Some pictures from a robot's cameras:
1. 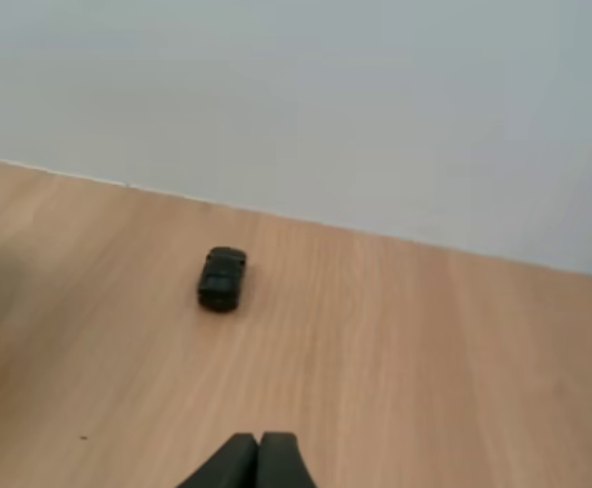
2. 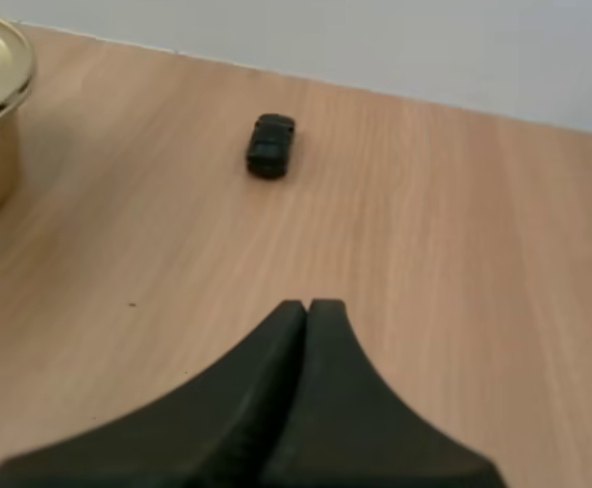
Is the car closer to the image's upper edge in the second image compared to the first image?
yes
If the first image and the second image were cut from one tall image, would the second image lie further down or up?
down
